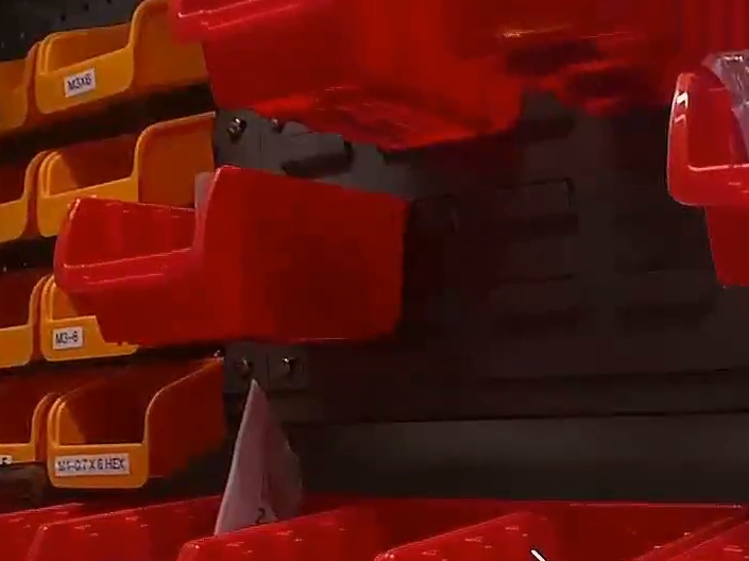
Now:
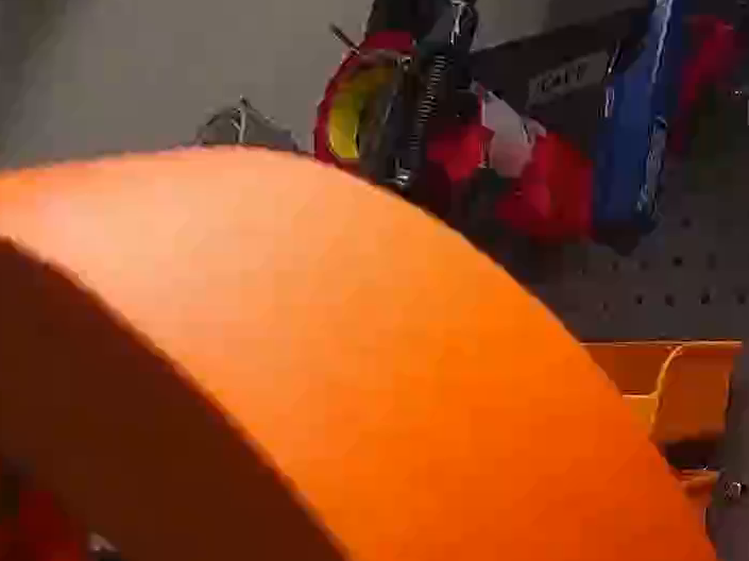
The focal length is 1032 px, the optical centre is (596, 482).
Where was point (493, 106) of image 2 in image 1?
out of view
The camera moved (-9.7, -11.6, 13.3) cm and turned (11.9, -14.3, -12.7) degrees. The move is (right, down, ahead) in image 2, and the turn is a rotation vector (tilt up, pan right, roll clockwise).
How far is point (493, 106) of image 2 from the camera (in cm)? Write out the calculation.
In image 1: out of view, so can't triangulate
Depth ≈ 62.3 cm
